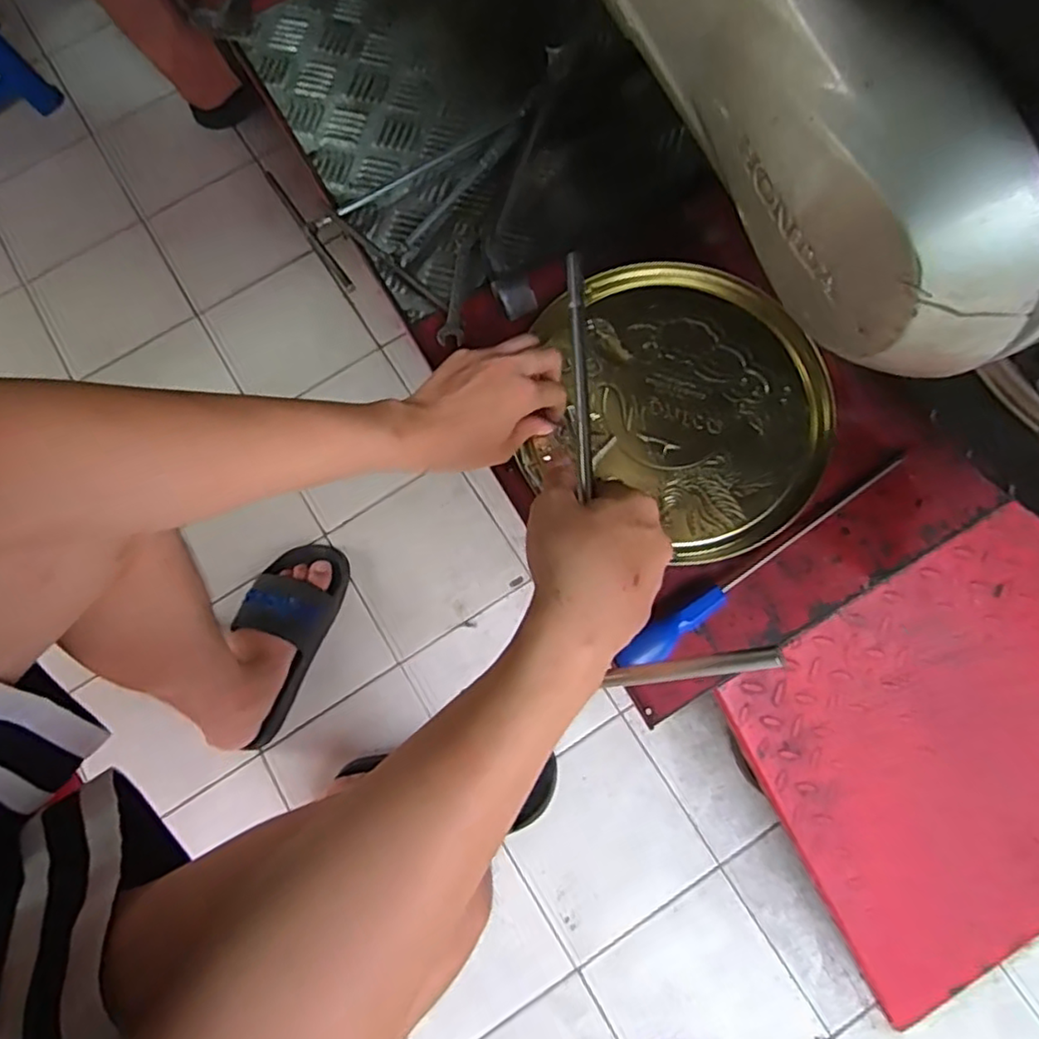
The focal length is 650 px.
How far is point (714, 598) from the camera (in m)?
0.492
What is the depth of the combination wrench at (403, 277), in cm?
58.1
